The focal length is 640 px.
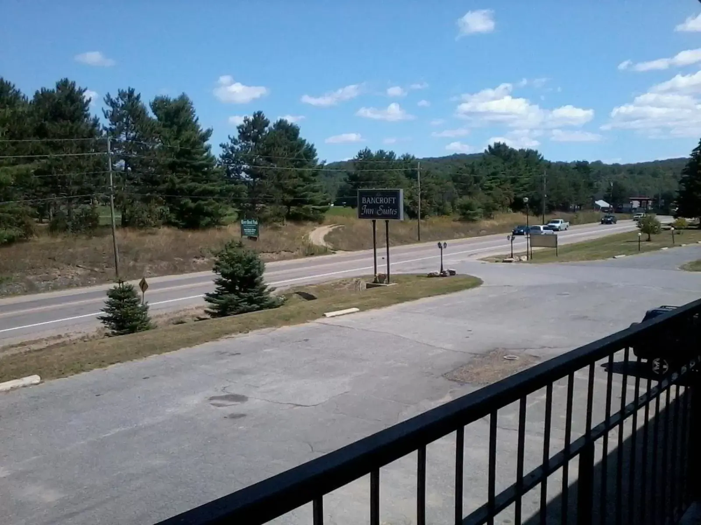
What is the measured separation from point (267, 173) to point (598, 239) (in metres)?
30.9

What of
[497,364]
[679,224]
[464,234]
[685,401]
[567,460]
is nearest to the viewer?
[567,460]

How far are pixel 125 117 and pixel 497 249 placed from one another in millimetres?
32114

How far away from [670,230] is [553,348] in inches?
1987

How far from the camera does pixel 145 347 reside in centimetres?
1330

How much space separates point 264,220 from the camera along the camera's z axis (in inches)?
2334

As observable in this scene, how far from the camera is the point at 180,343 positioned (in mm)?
13758

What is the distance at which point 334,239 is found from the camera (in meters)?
56.1

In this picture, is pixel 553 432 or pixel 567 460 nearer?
pixel 567 460

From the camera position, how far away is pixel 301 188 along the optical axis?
6028cm

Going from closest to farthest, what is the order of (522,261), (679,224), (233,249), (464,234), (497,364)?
(497,364)
(233,249)
(522,261)
(679,224)
(464,234)

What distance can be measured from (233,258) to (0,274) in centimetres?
1952

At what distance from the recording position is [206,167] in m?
52.2

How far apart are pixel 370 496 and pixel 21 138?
145 ft

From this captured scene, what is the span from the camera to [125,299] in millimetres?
18078

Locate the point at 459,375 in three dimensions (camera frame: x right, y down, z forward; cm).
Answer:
(196, 202, 1142)

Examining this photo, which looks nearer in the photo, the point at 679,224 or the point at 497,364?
the point at 497,364

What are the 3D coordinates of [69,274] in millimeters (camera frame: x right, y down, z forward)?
(-15774, 702, 35875)

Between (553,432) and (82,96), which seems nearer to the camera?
(553,432)

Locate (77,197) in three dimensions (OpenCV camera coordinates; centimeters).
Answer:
(-1925, -462, 4497)

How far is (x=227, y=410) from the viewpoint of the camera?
9375 mm

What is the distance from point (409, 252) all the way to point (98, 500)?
44.9 m

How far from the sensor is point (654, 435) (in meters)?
3.16
